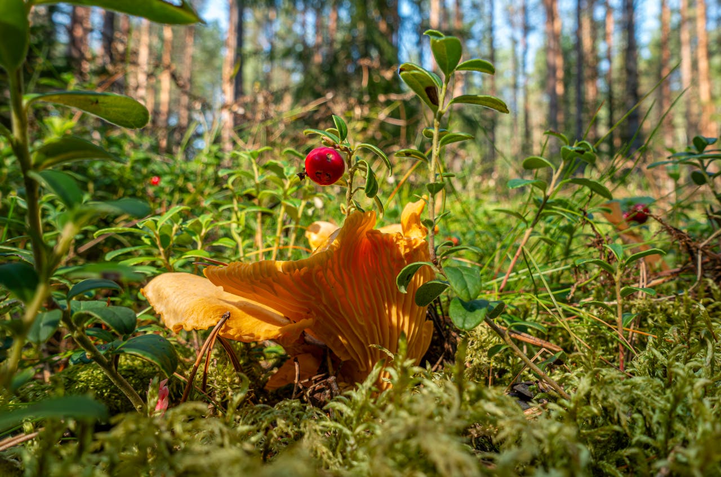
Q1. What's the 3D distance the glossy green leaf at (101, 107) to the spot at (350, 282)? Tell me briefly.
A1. Just about 2.2 inches.

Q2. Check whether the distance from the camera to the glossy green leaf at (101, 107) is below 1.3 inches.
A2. No.

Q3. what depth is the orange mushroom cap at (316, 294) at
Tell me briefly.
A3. Roughly 4.0 inches from the viewpoint.

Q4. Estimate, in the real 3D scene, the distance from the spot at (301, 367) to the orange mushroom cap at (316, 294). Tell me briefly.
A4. Looks like 0.9 inches.

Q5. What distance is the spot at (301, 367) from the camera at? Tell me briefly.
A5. About 4.5 inches.

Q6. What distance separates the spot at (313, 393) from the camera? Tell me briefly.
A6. Roughly 4.4 inches from the viewpoint.

